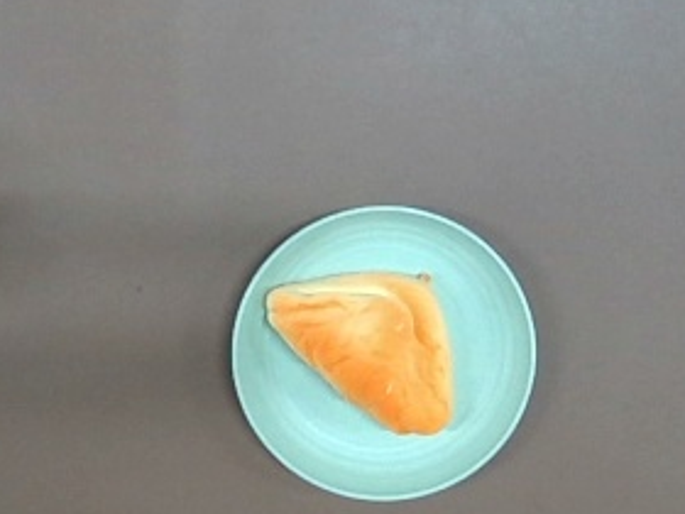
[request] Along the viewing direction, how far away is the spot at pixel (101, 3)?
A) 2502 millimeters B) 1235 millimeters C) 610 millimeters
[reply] C
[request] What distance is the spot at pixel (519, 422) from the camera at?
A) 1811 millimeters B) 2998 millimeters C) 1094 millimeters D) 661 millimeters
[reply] D
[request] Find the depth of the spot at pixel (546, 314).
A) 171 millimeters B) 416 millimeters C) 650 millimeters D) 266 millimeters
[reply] C
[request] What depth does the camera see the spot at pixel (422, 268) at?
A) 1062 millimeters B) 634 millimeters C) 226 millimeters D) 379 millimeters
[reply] B
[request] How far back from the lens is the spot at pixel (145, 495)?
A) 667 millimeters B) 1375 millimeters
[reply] A
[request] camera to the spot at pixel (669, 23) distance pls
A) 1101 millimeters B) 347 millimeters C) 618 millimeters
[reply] C
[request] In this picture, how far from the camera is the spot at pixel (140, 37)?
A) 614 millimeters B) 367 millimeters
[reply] A
